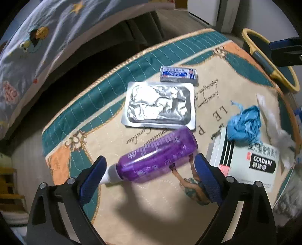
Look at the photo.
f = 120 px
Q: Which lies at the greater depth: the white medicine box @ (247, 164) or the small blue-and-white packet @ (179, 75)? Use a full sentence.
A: Of the two, the white medicine box @ (247, 164) and the small blue-and-white packet @ (179, 75), the farther is the small blue-and-white packet.
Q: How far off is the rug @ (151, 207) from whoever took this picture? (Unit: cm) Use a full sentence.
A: The distance between the lens and the rug @ (151, 207) is 11.8 centimeters.
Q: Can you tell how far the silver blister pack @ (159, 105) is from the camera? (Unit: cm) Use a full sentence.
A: The z-distance from the camera to the silver blister pack @ (159, 105) is 14.8 centimeters.
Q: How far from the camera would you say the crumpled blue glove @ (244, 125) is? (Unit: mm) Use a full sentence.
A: The crumpled blue glove @ (244, 125) appears at a camera distance of 96 millimeters.
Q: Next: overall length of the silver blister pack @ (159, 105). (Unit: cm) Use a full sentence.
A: The real-world length of the silver blister pack @ (159, 105) comes to approximately 9.7 centimeters.
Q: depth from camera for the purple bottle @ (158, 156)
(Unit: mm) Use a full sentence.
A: Seen from the camera, the purple bottle @ (158, 156) lies at a depth of 115 millimeters.
